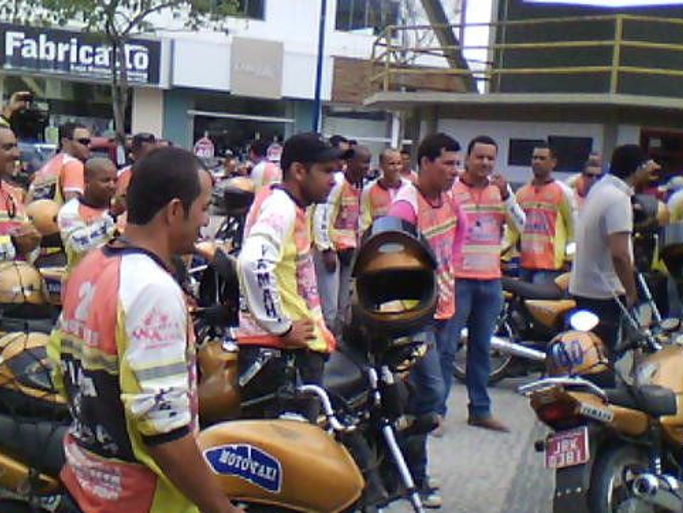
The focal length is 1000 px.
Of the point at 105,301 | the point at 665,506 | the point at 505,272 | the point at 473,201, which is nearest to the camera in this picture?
the point at 105,301

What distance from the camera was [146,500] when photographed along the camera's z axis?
2435 millimetres

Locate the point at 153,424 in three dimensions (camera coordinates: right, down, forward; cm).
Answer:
(-43, 39, 230)

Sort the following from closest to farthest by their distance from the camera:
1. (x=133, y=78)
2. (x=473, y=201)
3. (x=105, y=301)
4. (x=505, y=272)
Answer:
(x=105, y=301), (x=473, y=201), (x=505, y=272), (x=133, y=78)

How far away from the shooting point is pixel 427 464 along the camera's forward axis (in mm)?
5489

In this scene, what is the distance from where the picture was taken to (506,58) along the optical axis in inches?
814

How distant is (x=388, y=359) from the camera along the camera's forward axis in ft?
11.5

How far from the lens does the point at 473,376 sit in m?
6.61

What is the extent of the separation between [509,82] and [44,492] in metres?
18.4

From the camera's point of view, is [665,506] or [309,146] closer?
[665,506]

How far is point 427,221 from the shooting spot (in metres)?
5.84

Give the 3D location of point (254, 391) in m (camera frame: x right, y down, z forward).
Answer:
(-0.40, 0.62, 4.57)

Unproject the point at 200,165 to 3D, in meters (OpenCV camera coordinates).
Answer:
(-0.37, -0.24, 2.60)

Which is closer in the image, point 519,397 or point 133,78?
point 519,397

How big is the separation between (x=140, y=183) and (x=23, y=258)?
350cm

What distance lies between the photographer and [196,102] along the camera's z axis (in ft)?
109

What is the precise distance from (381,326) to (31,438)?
48.4 inches

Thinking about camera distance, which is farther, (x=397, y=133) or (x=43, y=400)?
(x=397, y=133)

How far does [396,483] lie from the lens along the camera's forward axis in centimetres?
343

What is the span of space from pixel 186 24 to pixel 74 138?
13.3m

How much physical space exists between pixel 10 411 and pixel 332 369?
1.14 m

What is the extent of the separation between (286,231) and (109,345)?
2.17 m

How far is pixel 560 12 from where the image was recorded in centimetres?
2005
